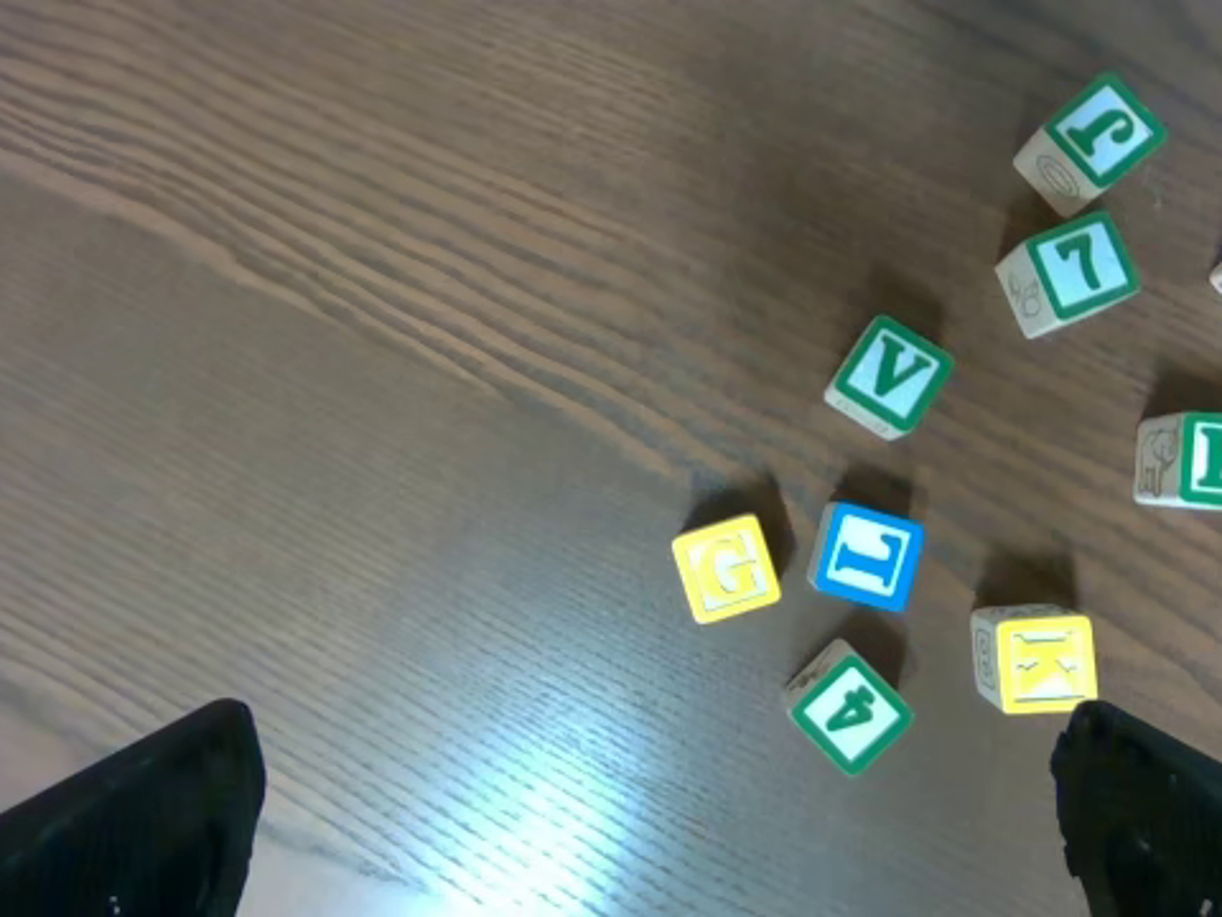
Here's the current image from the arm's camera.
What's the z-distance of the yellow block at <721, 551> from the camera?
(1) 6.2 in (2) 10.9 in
2

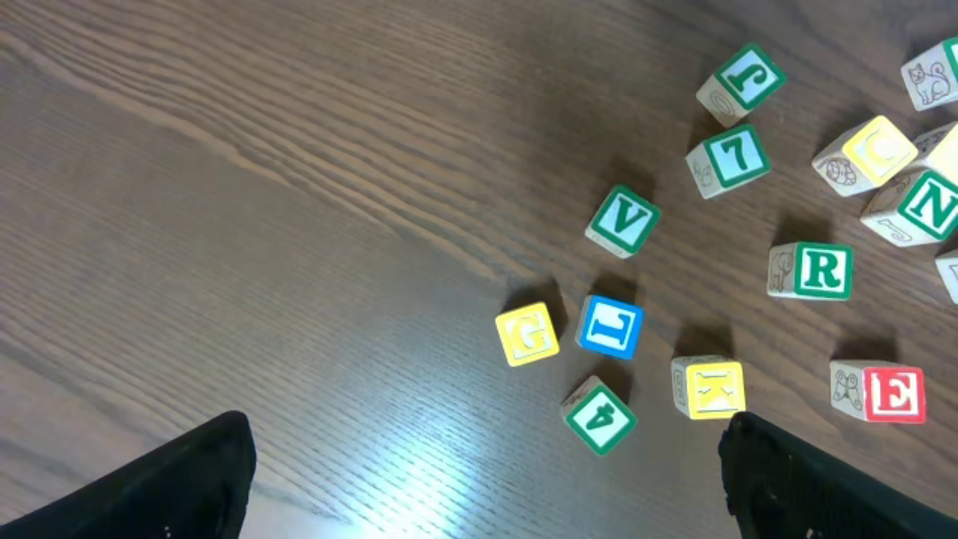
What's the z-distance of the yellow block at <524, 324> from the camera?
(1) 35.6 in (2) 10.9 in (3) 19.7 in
2

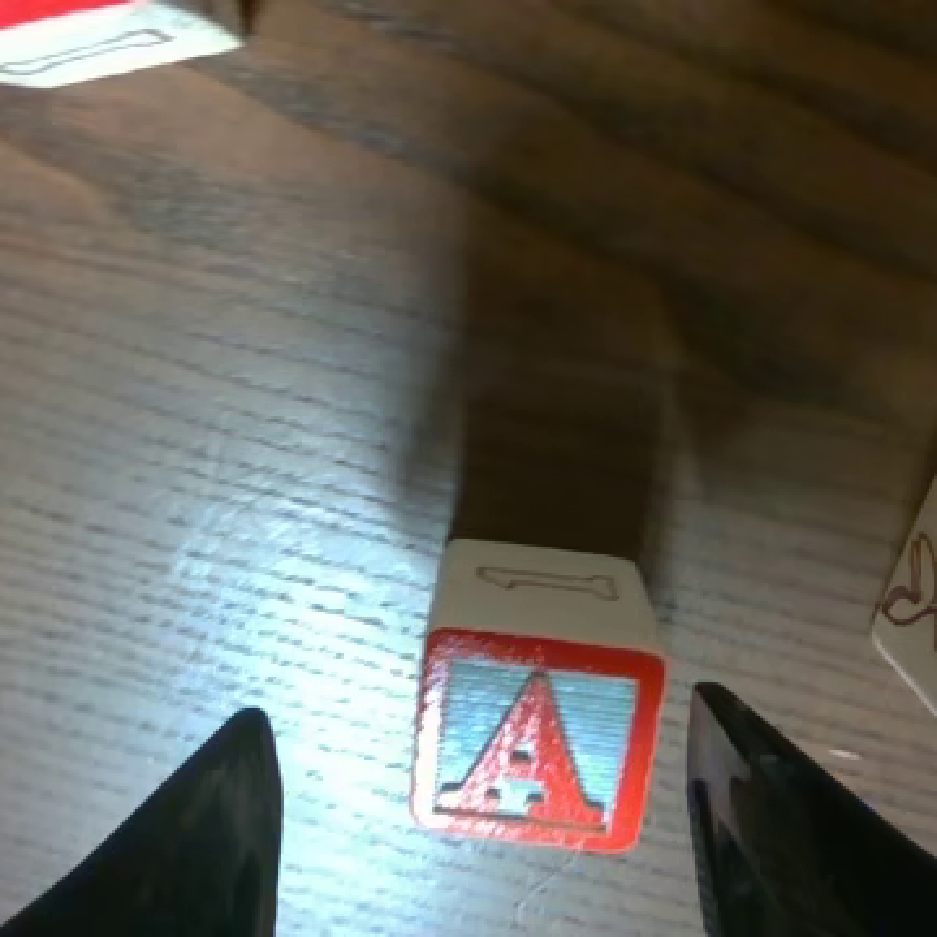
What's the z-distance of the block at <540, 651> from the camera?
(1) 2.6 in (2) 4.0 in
2

